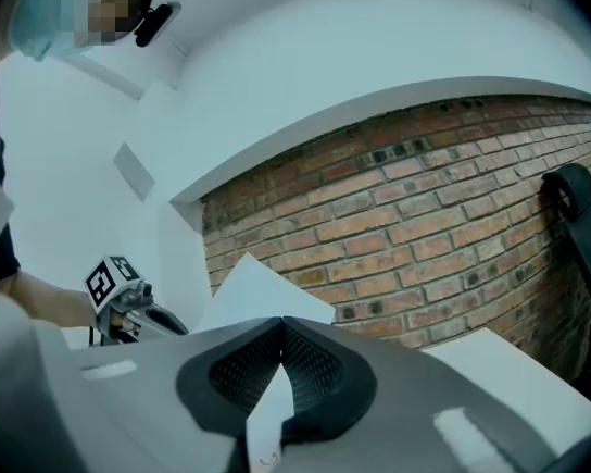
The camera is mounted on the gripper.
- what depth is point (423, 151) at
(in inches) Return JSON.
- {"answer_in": 15.7}
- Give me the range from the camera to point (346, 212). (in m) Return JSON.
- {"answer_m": 0.466}
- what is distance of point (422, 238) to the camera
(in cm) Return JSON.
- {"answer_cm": 38.9}
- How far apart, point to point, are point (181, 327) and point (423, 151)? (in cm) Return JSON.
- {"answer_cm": 72.2}
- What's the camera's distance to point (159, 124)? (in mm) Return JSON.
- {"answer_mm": 546}
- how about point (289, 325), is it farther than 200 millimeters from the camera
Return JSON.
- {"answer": false}
